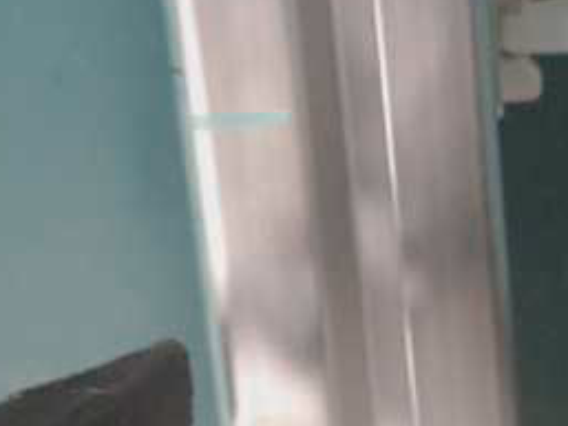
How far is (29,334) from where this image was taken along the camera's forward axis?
0.20 metres

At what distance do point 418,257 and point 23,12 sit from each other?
0.07 meters

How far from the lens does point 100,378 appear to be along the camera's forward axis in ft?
0.46

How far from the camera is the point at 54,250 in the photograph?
0.655 feet

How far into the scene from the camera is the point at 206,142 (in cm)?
14.3

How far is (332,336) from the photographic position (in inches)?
5.83

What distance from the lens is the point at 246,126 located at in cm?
14.2

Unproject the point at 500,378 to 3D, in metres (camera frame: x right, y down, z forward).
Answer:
(0.023, 0.017, 0.150)

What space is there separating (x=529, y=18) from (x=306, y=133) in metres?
0.04

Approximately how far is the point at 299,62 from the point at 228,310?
0.087 ft

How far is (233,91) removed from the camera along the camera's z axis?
0.14 m

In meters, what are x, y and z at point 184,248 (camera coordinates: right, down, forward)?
(-0.013, 0.005, 0.198)

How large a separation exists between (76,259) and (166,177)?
1.7cm

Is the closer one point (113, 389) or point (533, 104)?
point (113, 389)

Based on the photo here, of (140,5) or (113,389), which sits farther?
(140,5)

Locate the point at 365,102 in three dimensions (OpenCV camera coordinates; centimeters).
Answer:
(0.8, -1.1, 14.3)

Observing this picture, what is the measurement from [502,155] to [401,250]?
50mm

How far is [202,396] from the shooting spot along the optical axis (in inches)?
7.99

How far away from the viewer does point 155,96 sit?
0.19 metres

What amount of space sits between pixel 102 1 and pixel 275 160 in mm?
58
